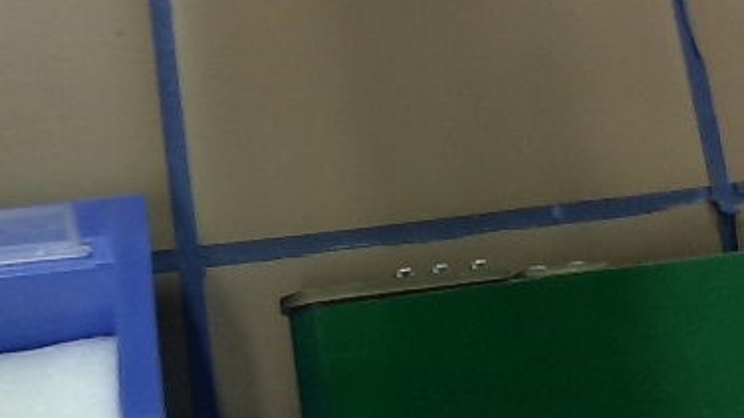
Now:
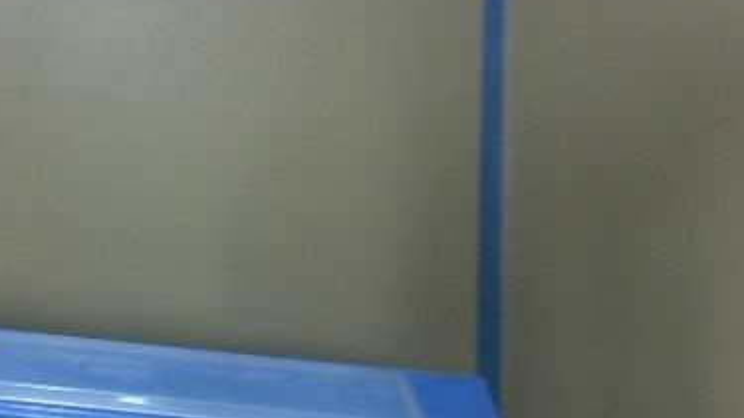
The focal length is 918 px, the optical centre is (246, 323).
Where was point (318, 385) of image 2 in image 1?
out of view
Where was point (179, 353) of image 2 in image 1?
out of view
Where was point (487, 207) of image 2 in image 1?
[156, 46]
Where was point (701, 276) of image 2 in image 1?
[363, 69]
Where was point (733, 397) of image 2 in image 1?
[407, 172]
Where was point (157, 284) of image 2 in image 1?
out of view
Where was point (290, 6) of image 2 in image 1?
out of view
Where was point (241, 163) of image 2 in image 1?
out of view
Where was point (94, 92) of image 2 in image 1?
out of view
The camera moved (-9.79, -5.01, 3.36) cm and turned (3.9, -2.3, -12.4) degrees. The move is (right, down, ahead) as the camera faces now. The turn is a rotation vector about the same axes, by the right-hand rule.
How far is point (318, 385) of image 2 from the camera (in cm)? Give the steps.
Match in image 1: out of view, so can't triangulate
Depth by eye ≈ 30.3 cm
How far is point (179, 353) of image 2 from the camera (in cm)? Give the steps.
Match in image 1: out of view, so can't triangulate
Depth by eye ≈ 30.9 cm
